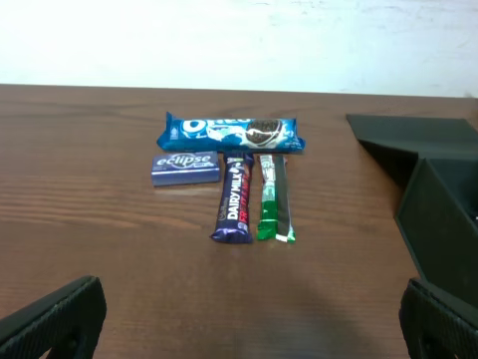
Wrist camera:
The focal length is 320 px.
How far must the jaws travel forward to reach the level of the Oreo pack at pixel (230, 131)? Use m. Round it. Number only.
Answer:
0.33
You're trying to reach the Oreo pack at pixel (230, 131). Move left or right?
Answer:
left
